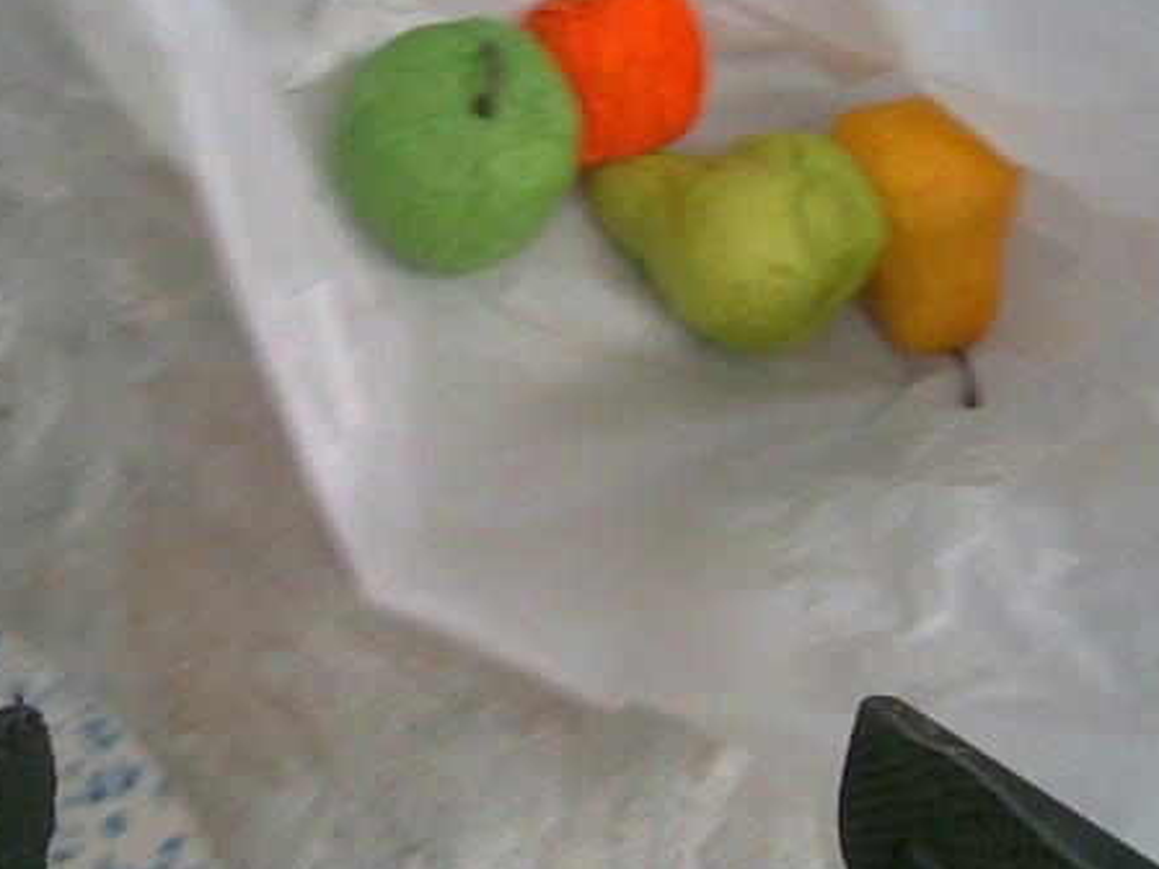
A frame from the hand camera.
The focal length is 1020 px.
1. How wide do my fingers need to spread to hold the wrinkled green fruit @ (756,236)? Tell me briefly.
Just about 0.070 m.
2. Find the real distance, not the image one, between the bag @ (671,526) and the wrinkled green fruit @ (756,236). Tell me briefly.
0.085 m or so.
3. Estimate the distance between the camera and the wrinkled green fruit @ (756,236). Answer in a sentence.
Its depth is about 0.283 m.
